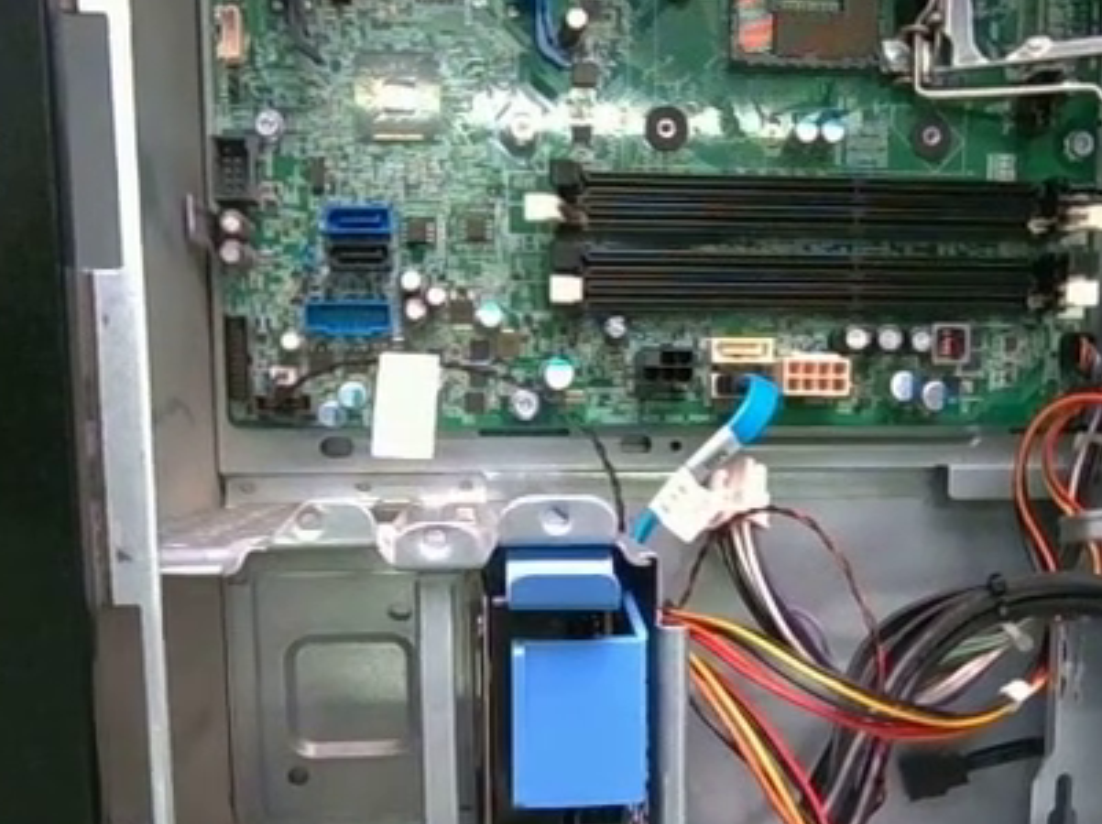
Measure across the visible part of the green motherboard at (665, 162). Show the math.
Actual span ≈ 24.5 cm
Opposite edges: (210, 162), (1095, 162)
Span in the image = 1095 − 210 = 885 px
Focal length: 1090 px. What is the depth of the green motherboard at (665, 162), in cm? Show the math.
Depth = focal length × actual span / span in the image = 1090 × 24.5 / 885 = 30.2 cm
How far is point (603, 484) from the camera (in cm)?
30.9
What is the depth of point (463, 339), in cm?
29.5
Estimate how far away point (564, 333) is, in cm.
29.7
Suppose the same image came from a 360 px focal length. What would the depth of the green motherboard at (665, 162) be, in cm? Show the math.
Depth = focal length × actual span / span in the image = 360 × 24.5 / 885 = 10.0 cm
